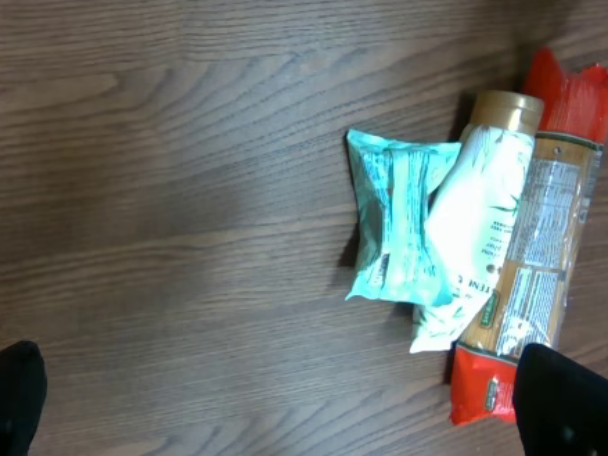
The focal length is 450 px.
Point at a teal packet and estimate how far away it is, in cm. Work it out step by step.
Location: (399, 169)
Endpoints: (393, 300), (403, 144)
Span in the image = sqrt((403 - 393)**2 + (300 - 144)**2) = 156 px
Real span ~ 11.8 cm
Depth = focal length * real span / span in the image = 450 * 11.8 / 156 = 34.0 cm
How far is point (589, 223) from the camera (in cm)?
39.7
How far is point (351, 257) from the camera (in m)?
0.366
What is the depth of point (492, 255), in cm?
34.0
